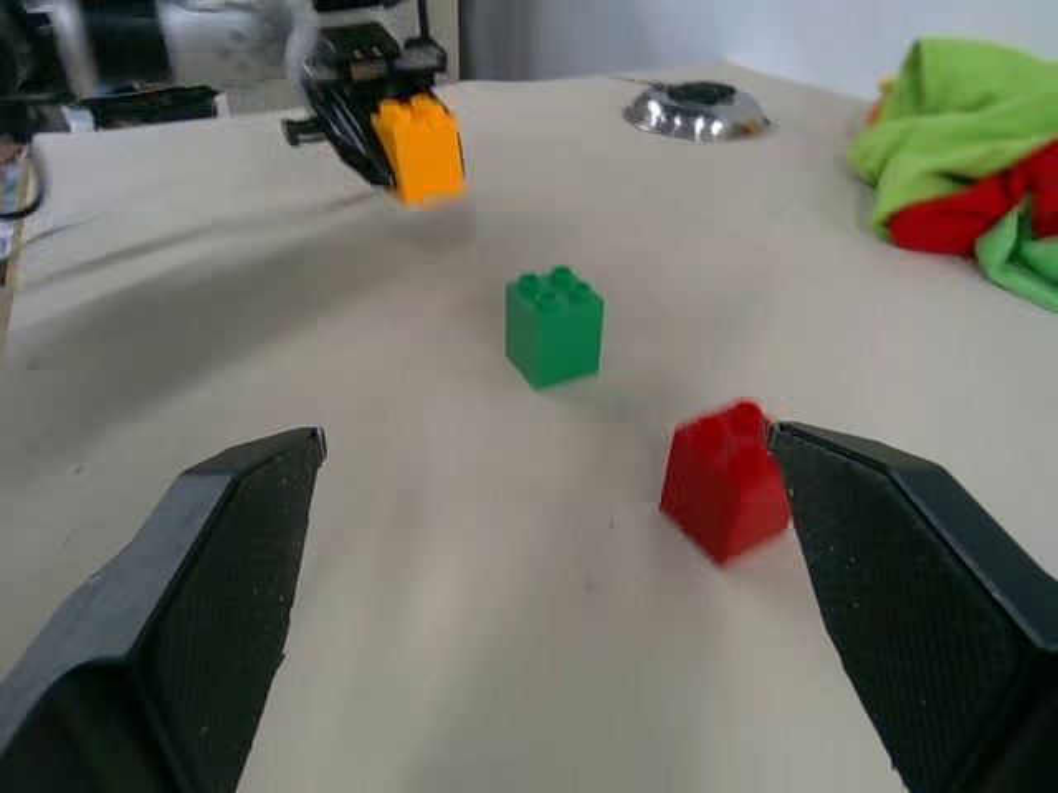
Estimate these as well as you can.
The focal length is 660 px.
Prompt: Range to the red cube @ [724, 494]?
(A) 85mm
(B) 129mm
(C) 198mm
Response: C

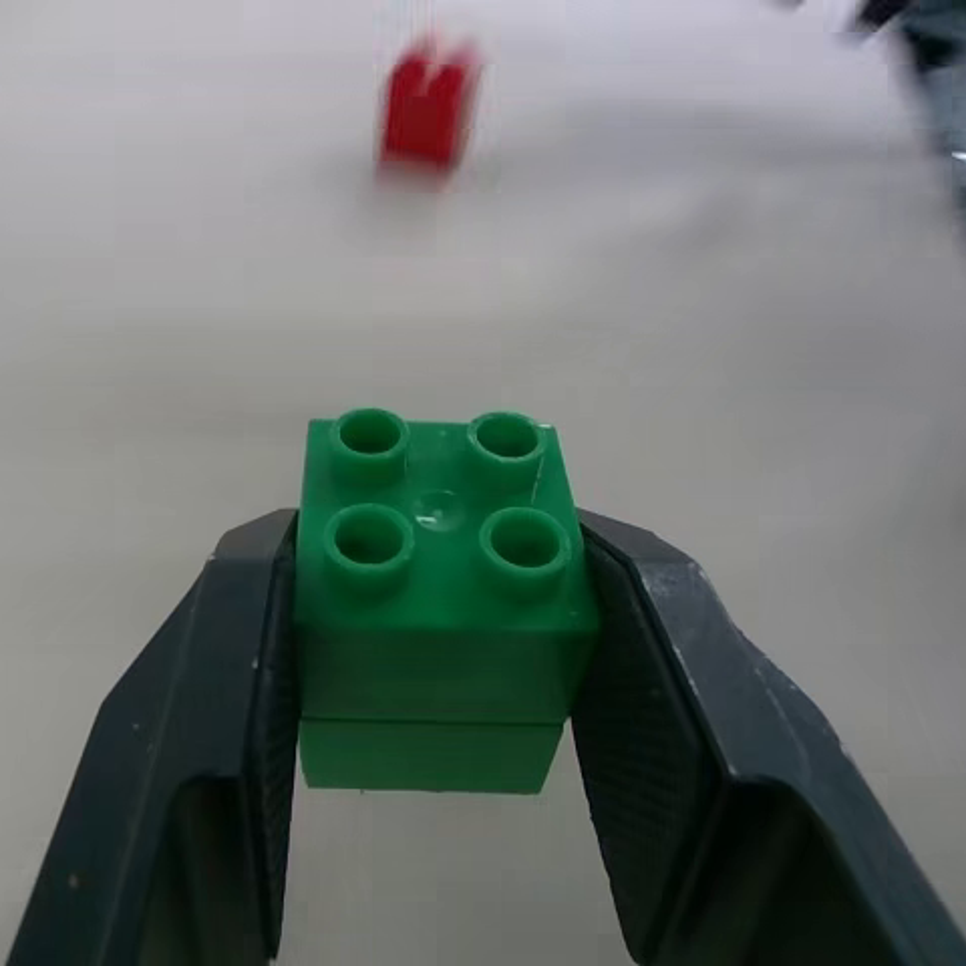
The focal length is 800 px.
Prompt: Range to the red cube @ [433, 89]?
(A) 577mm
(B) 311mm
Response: B

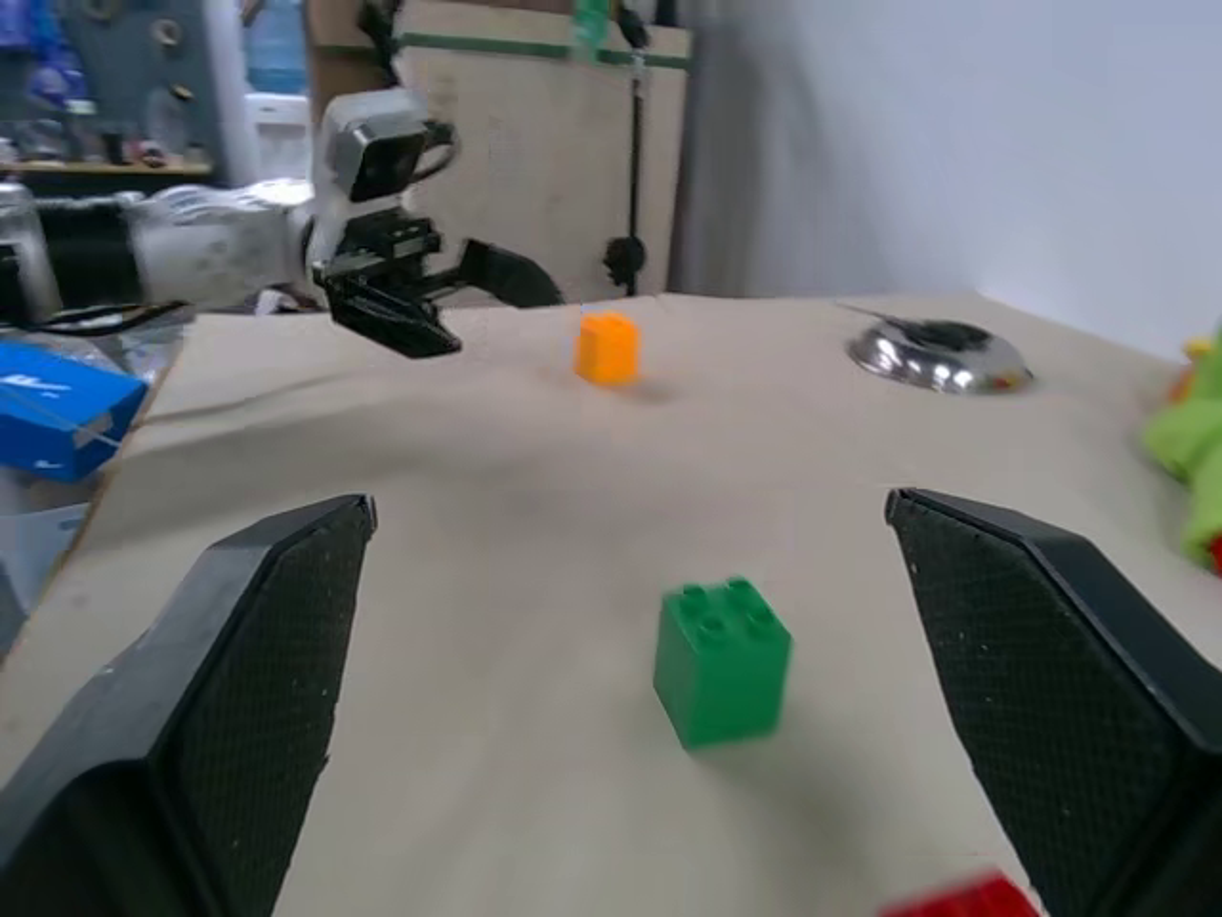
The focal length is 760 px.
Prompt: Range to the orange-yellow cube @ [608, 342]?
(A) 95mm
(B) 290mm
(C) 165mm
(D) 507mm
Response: D

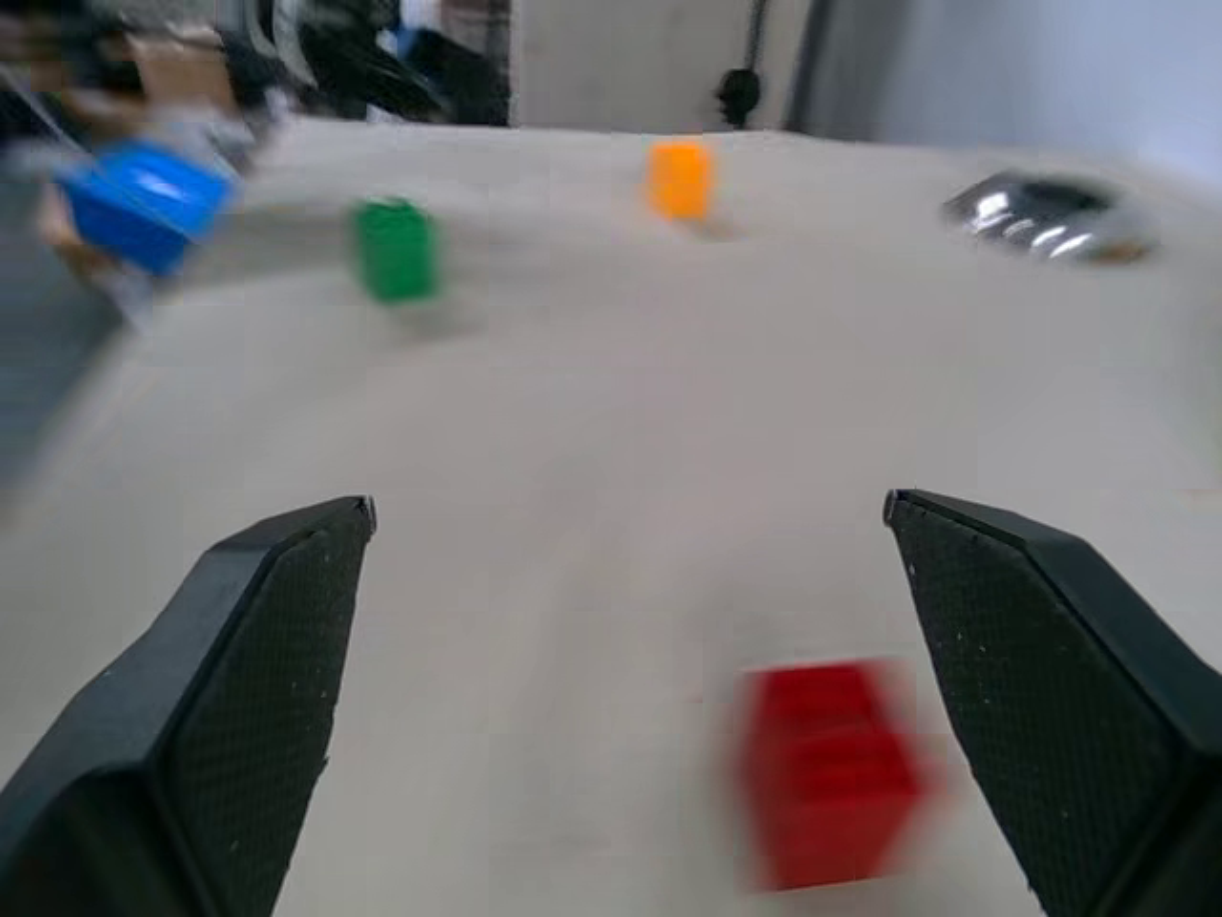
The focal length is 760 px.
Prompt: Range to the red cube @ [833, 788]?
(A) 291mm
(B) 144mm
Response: B

